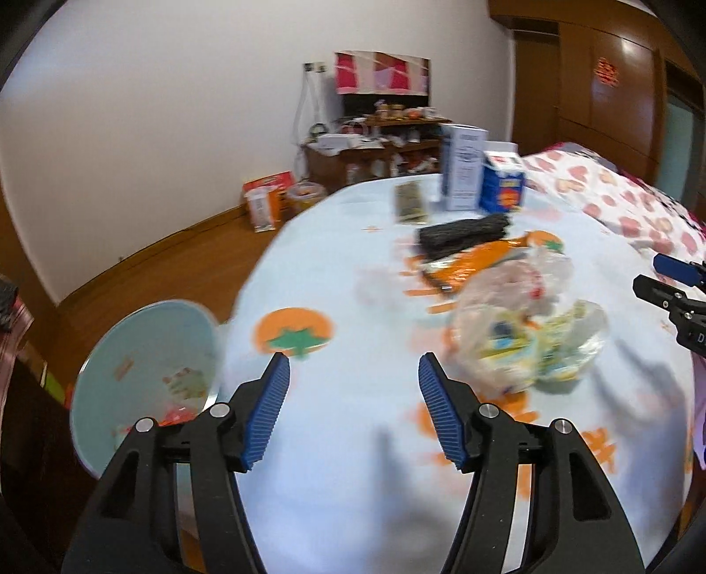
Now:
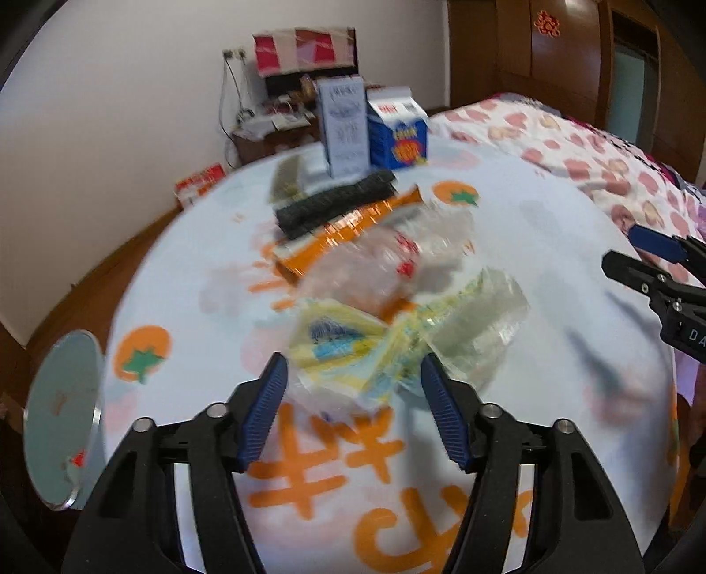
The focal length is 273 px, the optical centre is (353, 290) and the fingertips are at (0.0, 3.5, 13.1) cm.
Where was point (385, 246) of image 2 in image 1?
[524, 276]
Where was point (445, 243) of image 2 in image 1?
[556, 279]
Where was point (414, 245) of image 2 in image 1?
[540, 278]
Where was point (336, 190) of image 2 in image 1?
[469, 224]
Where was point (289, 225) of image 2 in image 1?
[435, 245]
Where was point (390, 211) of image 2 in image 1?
[510, 249]
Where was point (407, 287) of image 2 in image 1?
[532, 309]
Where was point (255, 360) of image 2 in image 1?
[423, 350]
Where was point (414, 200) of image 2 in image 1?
[524, 243]
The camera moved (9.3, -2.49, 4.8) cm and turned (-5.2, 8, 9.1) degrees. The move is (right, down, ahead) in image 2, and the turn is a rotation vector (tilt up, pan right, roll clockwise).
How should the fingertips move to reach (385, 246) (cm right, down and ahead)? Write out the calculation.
Match in image 1: (524, 276)
Lens distortion: too large to triangulate
Estimated depth ≈ 17.0 cm
Right of the camera = (x − centre x) × depth / focal length = (385 − 353) × 17.0 / 273 = 2.0 cm
Down from the camera = (y − centre y) × depth / focal length = (246 − 290) × 17.0 / 273 = -2.7 cm
Offset = (right, down, depth) − fingertips = (2.0, -2.7, 17.0) − (0.0, 3.5, 13.1) = (2.0, -6.2, 3.9) cm
Would the fingertips close on that exact spot? no
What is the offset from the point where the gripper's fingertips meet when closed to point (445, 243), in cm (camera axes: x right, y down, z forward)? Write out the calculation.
Match in image 1: (556, 279)
Lens distortion: too large to triangulate
Estimated depth ≈ 18.4 cm
Right of the camera ≈ 6.5 cm
Down from the camera ≈ -3.4 cm
Offset = (right, down, depth) − fingertips = (6.5, -3.4, 18.4) − (0.0, 3.5, 13.1) = (6.5, -6.9, 5.3) cm
Would the fingertips close on that exact spot? no
